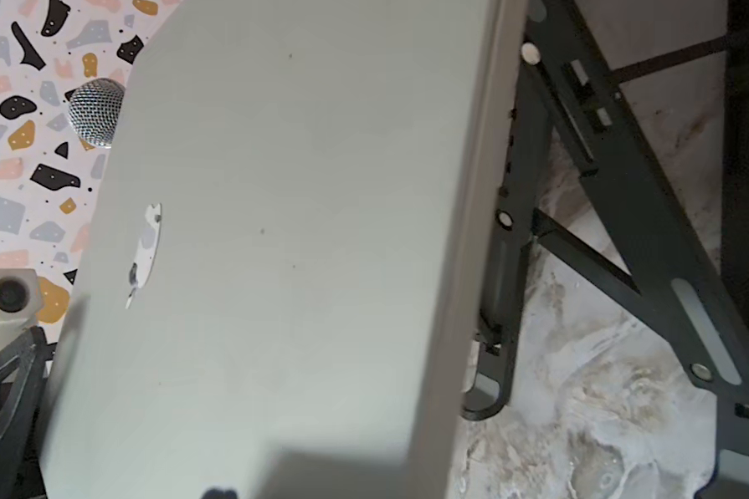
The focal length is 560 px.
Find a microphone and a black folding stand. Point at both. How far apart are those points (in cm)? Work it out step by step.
Microphone: pixel (94, 99), depth ≈ 43.5 cm
Black folding stand: pixel (731, 321), depth ≈ 19.6 cm
Gap across the image ≈ 33.6 cm
Depth gap = 43.5 - 19.6 = 23.9 cm
Total distance = √(gap across the image² + depth gap²) = √(33.6² + 23.9²) = 41.2 cm
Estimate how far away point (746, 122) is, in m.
0.24
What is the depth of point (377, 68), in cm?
9.7
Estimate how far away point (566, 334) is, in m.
0.32
